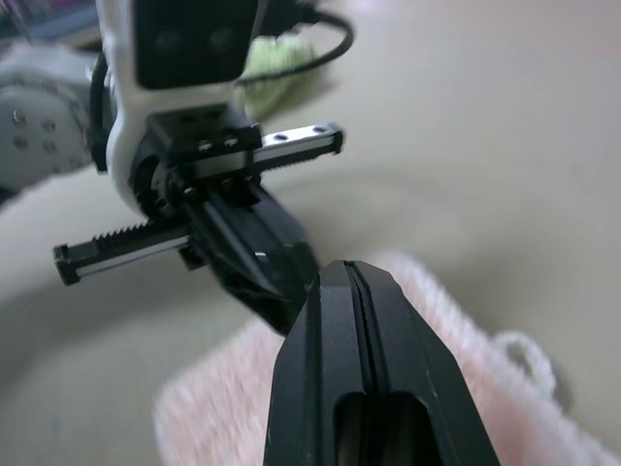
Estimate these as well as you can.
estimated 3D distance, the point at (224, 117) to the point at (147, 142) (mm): 31
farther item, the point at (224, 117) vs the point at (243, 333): point at (243, 333)
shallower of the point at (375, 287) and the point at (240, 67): point at (375, 287)
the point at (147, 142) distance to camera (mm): 147
